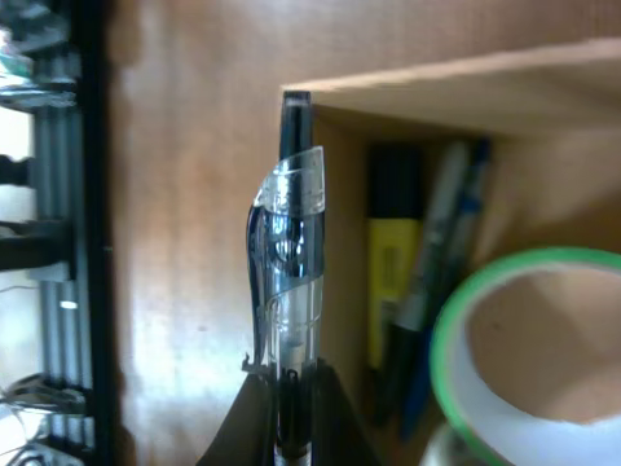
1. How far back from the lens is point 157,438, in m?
0.302 meters.
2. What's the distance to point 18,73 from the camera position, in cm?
30.9 centimeters.
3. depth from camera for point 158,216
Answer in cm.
29.0 centimeters.
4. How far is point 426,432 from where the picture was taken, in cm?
20.5 centimeters.
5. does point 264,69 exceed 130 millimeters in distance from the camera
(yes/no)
Yes.
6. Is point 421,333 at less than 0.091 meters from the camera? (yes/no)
No.
